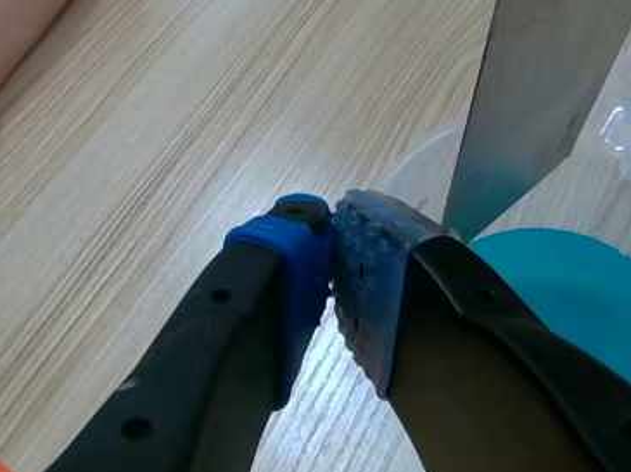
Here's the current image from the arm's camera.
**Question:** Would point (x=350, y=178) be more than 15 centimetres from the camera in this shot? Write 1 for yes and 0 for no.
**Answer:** 1

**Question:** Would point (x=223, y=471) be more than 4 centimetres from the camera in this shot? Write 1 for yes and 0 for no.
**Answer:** 1

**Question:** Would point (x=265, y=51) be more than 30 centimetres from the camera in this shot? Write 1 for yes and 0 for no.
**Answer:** 1

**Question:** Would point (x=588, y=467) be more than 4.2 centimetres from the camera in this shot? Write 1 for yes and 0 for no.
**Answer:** 1

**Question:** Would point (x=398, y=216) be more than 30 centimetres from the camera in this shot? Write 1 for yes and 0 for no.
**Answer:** 0

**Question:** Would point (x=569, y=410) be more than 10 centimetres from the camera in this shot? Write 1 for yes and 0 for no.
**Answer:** 0

